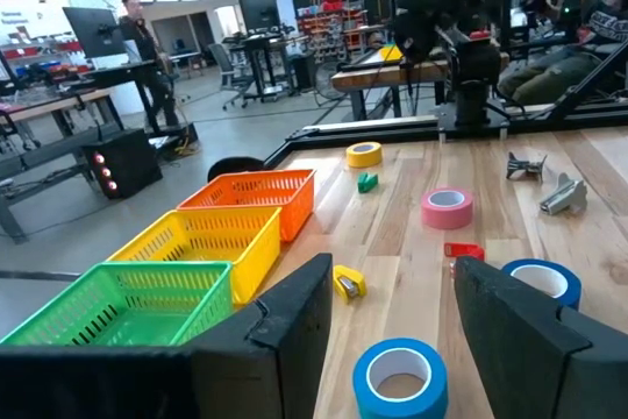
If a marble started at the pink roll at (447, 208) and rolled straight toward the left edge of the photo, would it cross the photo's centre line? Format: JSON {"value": "yes"}
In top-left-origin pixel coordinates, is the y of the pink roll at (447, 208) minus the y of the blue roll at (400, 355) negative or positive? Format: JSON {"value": "negative"}
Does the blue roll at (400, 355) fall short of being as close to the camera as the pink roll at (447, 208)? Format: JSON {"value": "no"}
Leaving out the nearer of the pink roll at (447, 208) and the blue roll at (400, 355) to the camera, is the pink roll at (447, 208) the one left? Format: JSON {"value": "yes"}
